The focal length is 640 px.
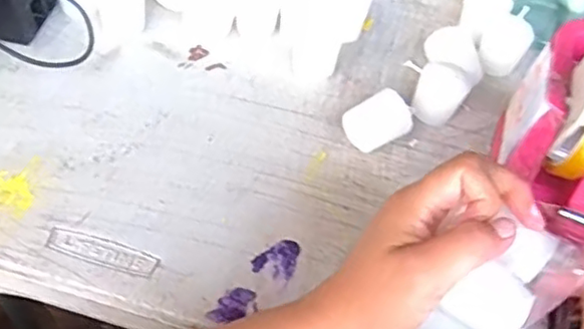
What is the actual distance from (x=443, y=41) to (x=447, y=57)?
1.7 centimetres

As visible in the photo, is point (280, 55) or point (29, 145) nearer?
point (29, 145)

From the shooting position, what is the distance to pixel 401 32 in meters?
0.577

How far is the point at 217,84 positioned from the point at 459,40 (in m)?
0.206

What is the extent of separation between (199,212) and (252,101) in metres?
0.112

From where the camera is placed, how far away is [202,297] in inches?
16.08

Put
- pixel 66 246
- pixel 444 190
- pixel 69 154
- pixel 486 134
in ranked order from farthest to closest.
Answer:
pixel 486 134 > pixel 69 154 > pixel 66 246 > pixel 444 190

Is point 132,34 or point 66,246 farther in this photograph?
point 132,34

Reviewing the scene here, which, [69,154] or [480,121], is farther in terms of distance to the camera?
[480,121]

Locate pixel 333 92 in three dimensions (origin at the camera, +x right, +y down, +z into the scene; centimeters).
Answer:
(3.4, -5.9, 52.4)

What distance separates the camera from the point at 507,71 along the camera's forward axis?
1.797ft

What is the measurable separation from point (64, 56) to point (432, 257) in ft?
1.203

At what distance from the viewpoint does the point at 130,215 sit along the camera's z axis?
17.28 inches

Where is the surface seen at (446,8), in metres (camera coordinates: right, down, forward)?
(0.145, -0.147, 0.603)

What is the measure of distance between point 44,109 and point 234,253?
192 mm

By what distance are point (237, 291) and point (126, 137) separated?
0.493 ft

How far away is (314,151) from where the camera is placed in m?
0.487

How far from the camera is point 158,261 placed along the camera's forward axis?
16.56 inches

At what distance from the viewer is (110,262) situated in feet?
1.363

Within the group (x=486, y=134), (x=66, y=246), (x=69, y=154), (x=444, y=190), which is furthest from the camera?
(x=486, y=134)

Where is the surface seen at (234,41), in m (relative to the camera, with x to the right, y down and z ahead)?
(-0.050, -0.106, 0.543)

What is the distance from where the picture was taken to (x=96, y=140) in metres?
0.471

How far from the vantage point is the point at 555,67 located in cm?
42.8
